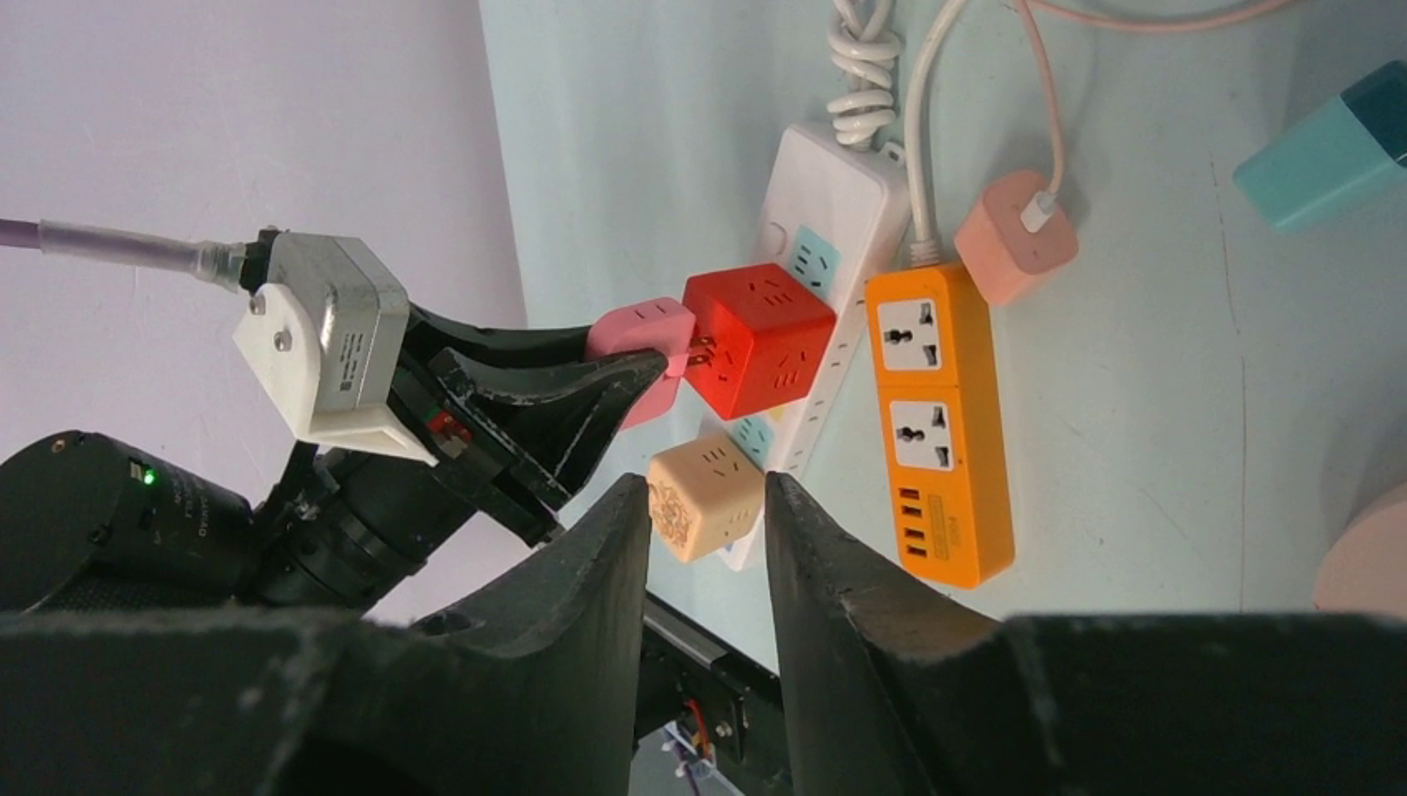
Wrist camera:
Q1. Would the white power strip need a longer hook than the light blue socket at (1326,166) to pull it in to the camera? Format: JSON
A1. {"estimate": "yes"}

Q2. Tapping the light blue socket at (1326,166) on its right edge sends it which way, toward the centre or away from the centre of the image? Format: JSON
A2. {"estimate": "toward the centre"}

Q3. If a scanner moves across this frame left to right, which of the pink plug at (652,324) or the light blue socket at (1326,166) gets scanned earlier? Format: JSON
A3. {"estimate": "the pink plug"}

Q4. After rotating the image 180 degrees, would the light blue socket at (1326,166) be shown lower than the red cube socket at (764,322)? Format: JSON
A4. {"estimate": "yes"}

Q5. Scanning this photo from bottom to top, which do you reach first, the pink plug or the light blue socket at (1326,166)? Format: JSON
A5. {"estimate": "the pink plug"}

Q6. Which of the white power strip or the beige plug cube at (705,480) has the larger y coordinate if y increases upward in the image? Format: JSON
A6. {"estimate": "the white power strip"}

